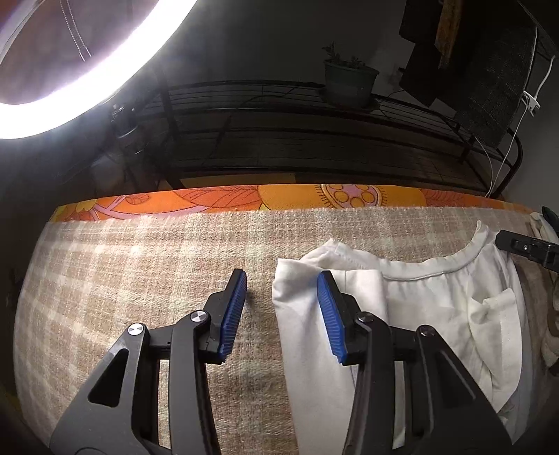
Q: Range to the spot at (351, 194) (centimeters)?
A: 17.2
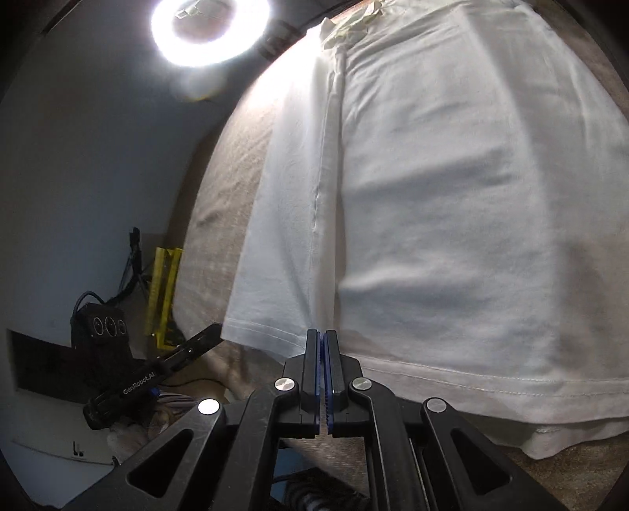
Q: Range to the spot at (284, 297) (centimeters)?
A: 14.5
